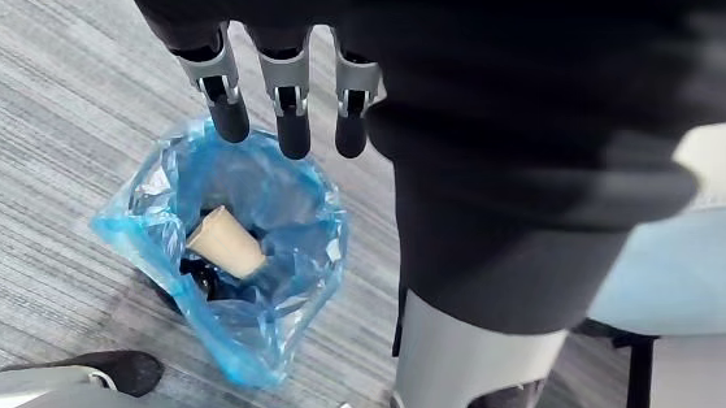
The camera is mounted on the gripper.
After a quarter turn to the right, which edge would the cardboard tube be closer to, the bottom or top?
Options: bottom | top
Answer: top
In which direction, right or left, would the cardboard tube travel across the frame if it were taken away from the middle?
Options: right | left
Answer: left
